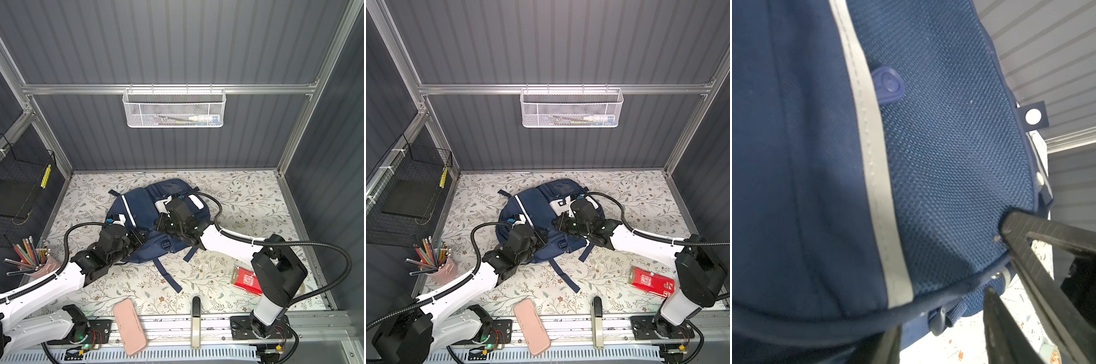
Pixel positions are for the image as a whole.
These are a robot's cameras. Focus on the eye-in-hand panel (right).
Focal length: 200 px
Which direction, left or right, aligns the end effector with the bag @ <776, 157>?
left
